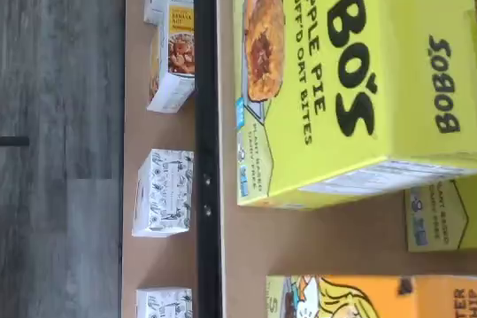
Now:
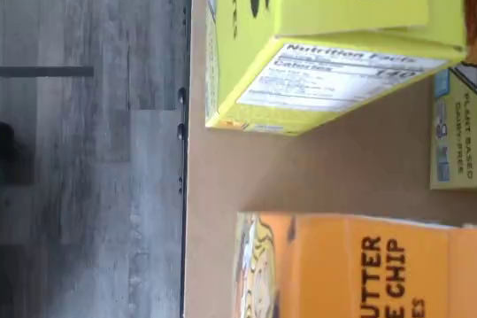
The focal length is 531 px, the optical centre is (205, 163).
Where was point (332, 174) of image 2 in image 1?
[337, 242]
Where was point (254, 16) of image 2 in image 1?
[346, 135]
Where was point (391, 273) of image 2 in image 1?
[472, 312]
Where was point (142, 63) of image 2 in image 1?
[79, 134]
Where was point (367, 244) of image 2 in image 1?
[457, 294]
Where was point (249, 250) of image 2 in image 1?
[309, 306]
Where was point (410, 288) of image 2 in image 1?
out of view
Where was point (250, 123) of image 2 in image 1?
[283, 203]
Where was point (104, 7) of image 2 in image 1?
[41, 80]
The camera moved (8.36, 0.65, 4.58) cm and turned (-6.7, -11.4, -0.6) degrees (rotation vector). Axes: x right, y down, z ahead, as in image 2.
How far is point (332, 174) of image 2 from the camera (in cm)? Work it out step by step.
In image 1: (337, 242)
Lens distortion: small
Corrected for the turn = (337, 242) rotated by (6.7, 11.4, 0.6) degrees = (454, 185)
Parallax in x = 454 - 332 = 122 px
Pixels from centre = 454 - 205 = 249 px
Depth = (focal length × move right - pixels from centre × move ahead) / parallax = (531 × 8.36 - 249 × 4.58) / 122 = (4439.16 - 1140.42) / 122 = 3298.74 / 122 = 27.0 cm
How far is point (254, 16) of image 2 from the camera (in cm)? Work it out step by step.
In image 1: (346, 135)
Lens distortion: small
Corrected for the turn = (346, 135) rotated by (6.7, 11.4, 0.6) degrees = (471, 69)
Parallax in x = 471 - 254 = 217 px
Pixels from centre = 471 - 205 = 266 px
Depth = (focal length × move right - pixels from centre × move ahead) / parallax = (531 × 8.36 - 266 × 4.58) / 217 = (4439.16 - 1218.28) / 217 = 3220.88 / 217 = 14.8 cm
